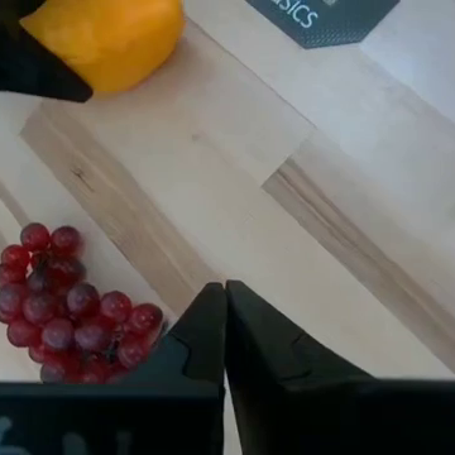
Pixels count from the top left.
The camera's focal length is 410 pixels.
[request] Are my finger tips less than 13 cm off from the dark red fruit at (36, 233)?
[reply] no
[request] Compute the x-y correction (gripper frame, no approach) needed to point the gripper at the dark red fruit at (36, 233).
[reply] 10.4 cm left, 3.3 cm down
